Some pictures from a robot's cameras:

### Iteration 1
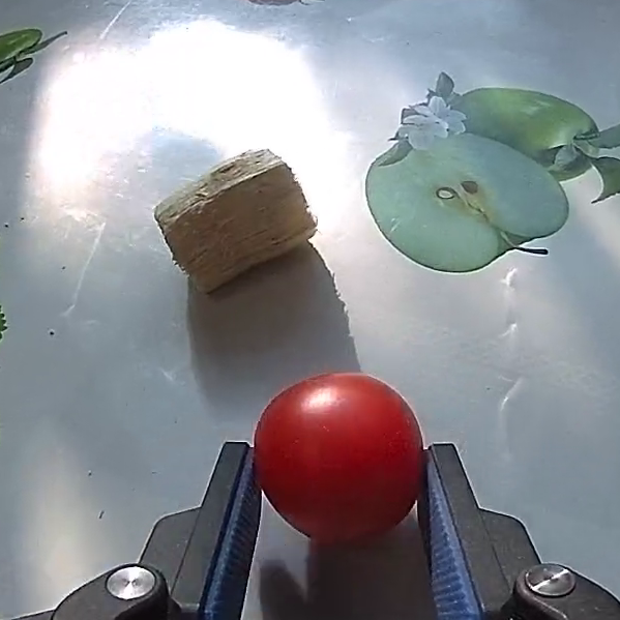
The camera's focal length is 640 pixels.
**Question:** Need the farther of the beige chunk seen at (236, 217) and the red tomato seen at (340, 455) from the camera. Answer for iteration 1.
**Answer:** The beige chunk.


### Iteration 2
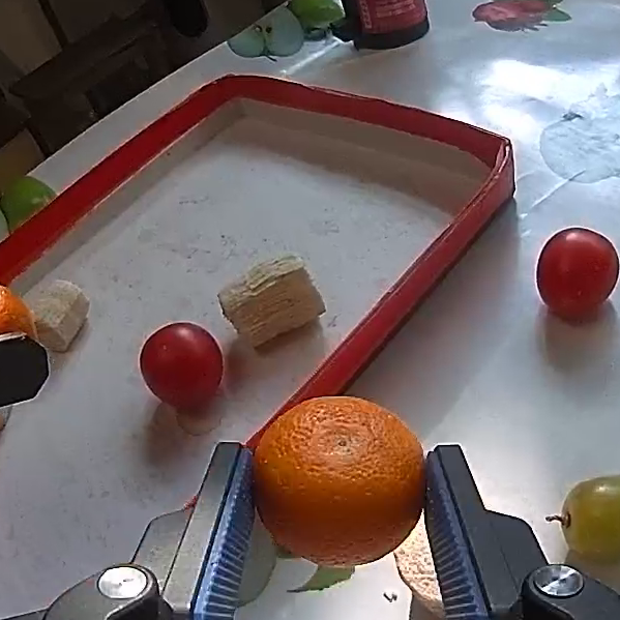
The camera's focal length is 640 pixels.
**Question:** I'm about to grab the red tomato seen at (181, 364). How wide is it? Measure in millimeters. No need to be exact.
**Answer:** 34 millimetres.


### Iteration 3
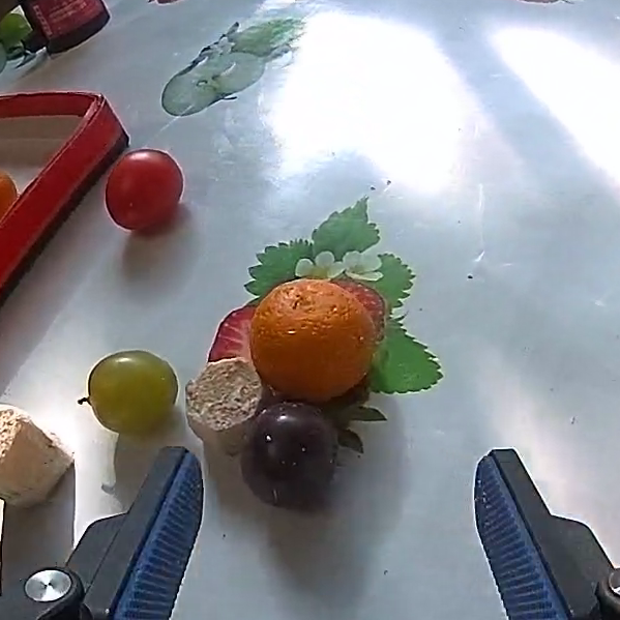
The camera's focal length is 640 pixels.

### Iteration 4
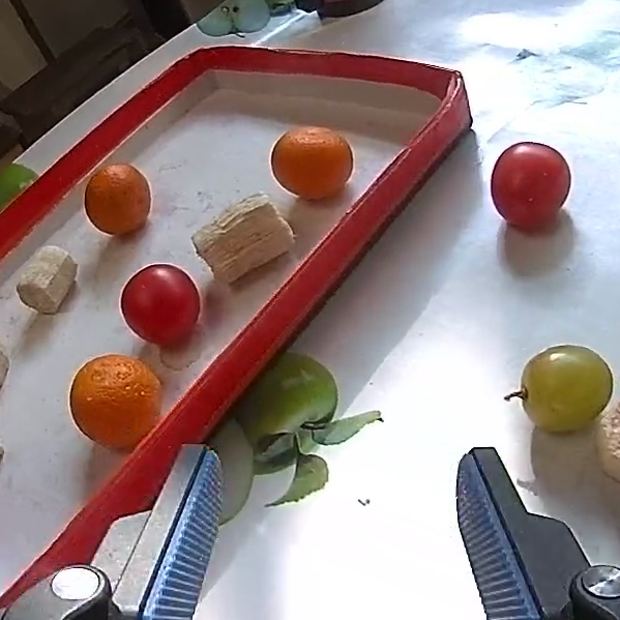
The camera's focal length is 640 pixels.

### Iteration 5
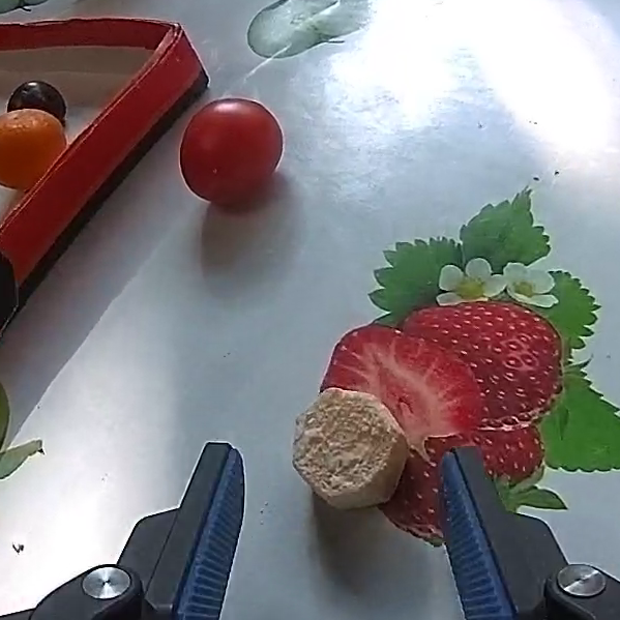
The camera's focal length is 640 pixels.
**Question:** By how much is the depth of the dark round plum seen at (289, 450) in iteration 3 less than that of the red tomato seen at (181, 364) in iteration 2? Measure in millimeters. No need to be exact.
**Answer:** 79 millimetres.

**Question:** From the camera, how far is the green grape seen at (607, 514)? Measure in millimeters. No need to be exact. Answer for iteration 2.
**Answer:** 161 millimetres.

